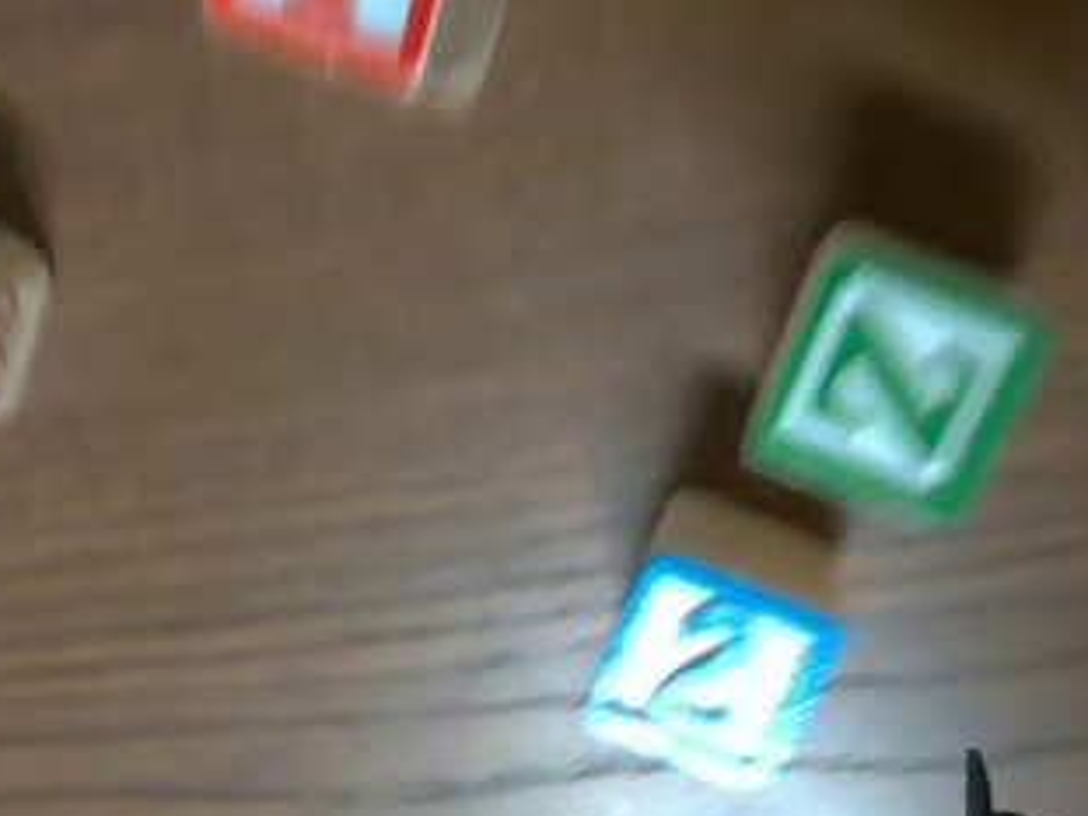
Jaw opening for the blue-lettered wooden cube @ x=715, y=677? -> roughly 3.0 centimeters
